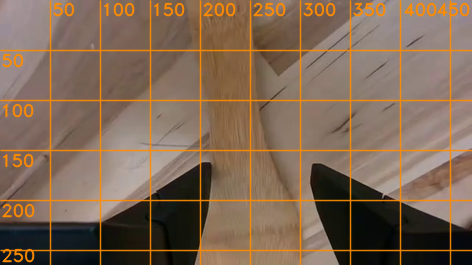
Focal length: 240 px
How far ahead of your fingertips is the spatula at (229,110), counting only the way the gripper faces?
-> 0.9 centimeters
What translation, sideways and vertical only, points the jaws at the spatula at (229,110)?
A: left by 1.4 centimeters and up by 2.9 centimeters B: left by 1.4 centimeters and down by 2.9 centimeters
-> A
